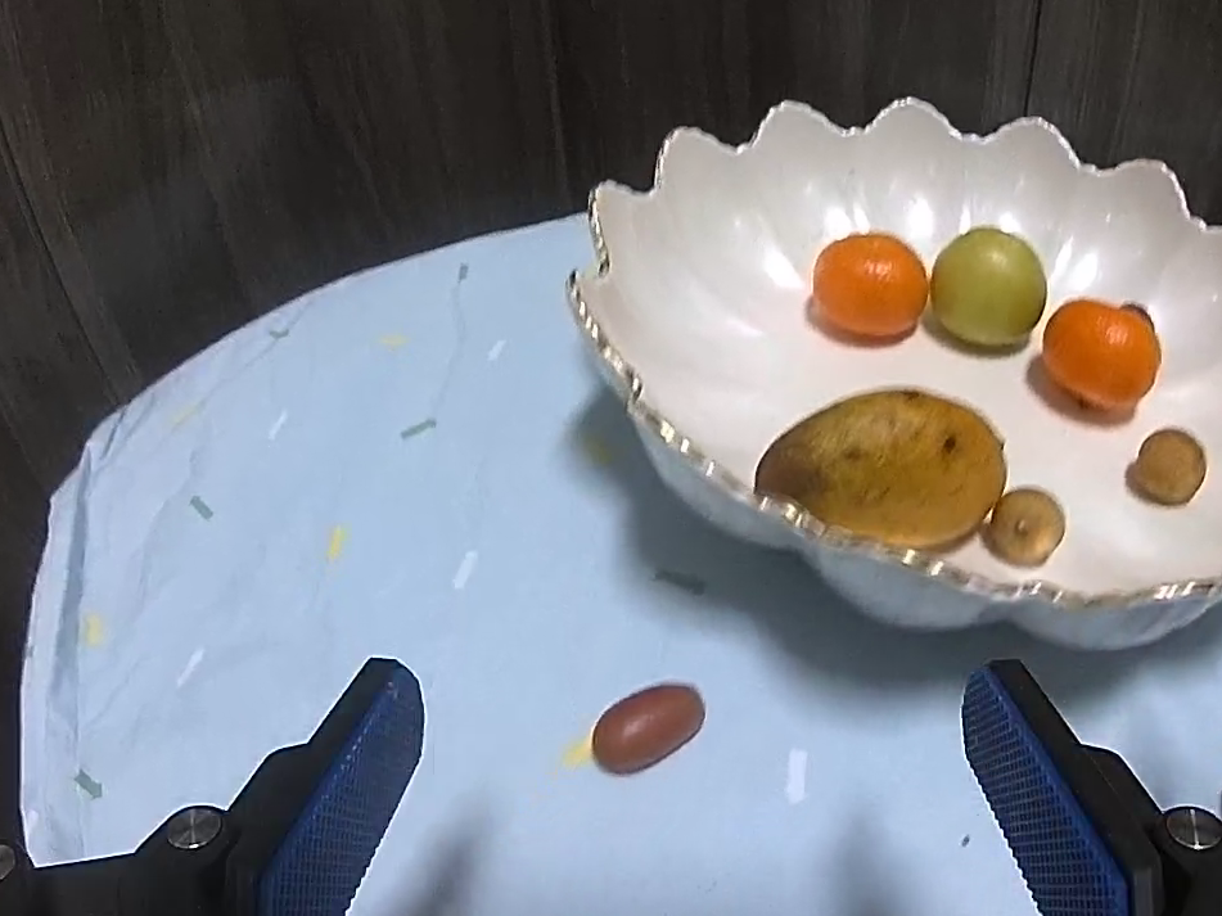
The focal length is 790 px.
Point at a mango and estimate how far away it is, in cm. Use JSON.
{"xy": [883, 466], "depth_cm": 19.4}
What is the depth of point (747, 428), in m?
0.267
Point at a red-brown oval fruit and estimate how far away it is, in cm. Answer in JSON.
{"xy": [648, 730], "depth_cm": 18.6}
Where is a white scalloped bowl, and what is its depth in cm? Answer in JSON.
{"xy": [703, 252], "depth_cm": 30.6}
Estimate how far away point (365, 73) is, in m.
0.443
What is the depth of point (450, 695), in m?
0.203
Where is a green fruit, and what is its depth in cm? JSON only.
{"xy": [988, 287], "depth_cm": 27.9}
